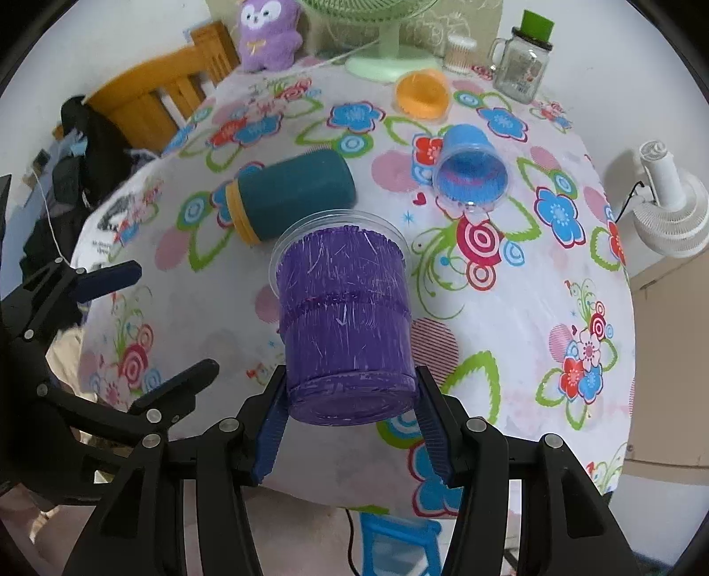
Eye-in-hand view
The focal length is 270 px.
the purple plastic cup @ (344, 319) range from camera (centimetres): 9.7
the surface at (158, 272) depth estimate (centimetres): 25.8
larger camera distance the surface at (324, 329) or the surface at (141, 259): surface at (141, 259)
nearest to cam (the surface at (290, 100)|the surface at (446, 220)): surface at (446, 220)
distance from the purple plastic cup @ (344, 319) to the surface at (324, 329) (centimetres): 0.8
